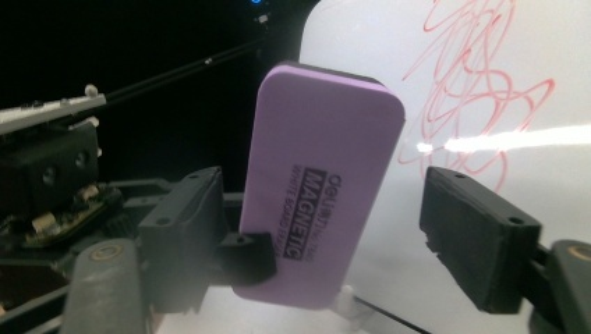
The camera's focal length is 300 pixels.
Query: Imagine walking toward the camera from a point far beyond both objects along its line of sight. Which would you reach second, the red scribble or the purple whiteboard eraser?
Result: The purple whiteboard eraser.
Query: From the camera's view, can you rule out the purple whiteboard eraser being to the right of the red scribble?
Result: Yes.
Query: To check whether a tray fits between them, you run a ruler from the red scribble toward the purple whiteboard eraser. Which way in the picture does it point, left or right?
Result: Left.
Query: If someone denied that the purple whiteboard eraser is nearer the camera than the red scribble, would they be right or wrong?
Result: Wrong.
